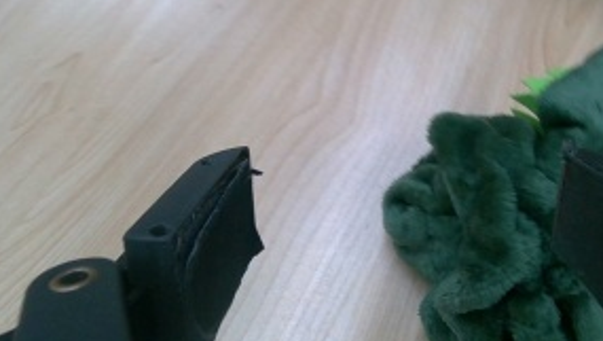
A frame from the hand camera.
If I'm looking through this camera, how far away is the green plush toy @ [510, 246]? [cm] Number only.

16.1

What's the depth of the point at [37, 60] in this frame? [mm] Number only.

314

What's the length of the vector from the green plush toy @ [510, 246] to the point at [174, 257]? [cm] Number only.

13.2

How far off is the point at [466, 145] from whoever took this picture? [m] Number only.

0.189

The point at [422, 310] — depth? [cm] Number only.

20.2

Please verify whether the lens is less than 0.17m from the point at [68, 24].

No

